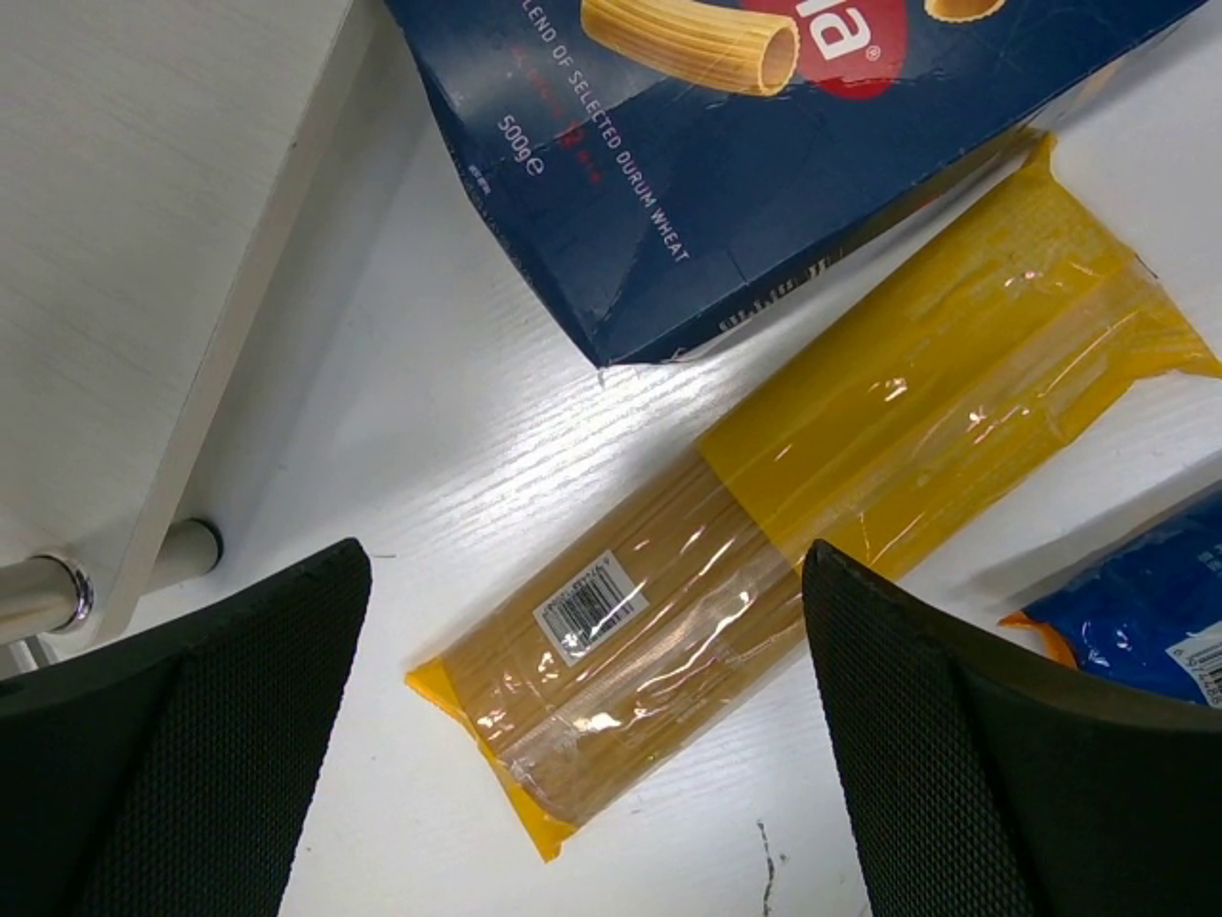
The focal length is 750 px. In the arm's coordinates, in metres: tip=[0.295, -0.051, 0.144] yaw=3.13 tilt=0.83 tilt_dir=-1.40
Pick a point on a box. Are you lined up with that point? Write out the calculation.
Box: pixel (673, 161)
Going straight down, the gripper lands at: (657, 492)
Offset right in the picture: about 0.010 m
Offset up in the picture: about 0.096 m
Picture right, in the arm's axes = (cos(yaw), sin(yaw)) = (cos(3.13), sin(3.13)) = (-1.000, 0.012)
Picture up, in the arm's axes = (-sin(yaw), cos(yaw)) = (-0.012, -1.000)
Move = offset right * picture right + offset up * picture up = 0.010 * (-1.000, 0.012) + 0.096 * (-0.012, -1.000) = (-0.011, -0.096) m
New position = tip + move = (0.295, -0.051) + (-0.011, -0.096) = (0.284, -0.147) m
Distance to move = sqrt((-0.011)^2 + (-0.096)^2) = 0.097 m
Lined up (within 0.02 m)? 0.097 >= 0.02, so no
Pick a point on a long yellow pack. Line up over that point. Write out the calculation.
Long yellow pack: pixel (1003, 339)
Going straight down, the gripper lands at: (657, 492)
Offset right in the picture: about 0.106 m
Offset up in the picture: about 0.051 m
Picture right, in the arm's axes = (cos(yaw), sin(yaw)) = (cos(3.13), sin(3.13)) = (-1.000, 0.012)
Picture up, in the arm's axes = (-sin(yaw), cos(yaw)) = (-0.012, -1.000)
Move = offset right * picture right + offset up * picture up = 0.106 * (-1.000, 0.012) + 0.051 * (-0.012, -1.000) = (-0.107, -0.050) m
New position = tip + move = (0.295, -0.051) + (-0.107, -0.050) = (0.188, -0.101) m
Distance to move = sqrt((-0.107)^2 + (-0.050)^2) = 0.118 m
Lined up to begin with (within 0.02 m)? 0.118 >= 0.02, so no
